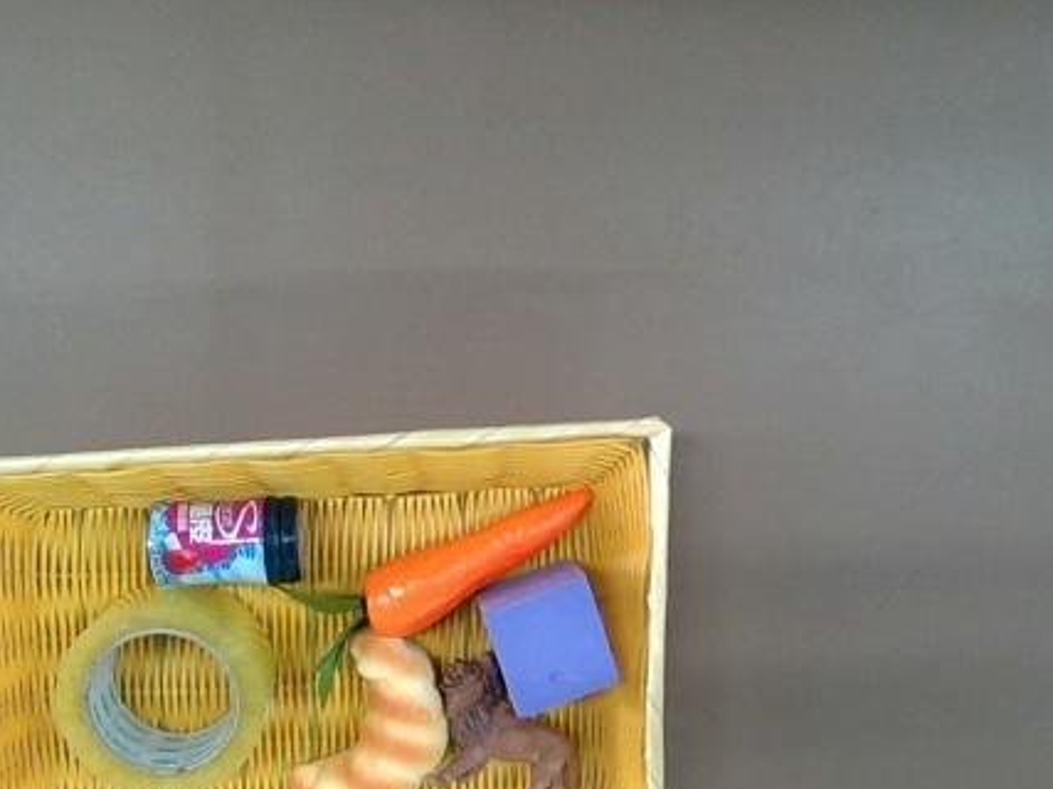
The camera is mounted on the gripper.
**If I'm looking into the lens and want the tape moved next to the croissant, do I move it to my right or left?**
Left

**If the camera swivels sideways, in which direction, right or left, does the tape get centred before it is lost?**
Left

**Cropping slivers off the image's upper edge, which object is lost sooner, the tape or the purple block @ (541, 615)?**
The purple block

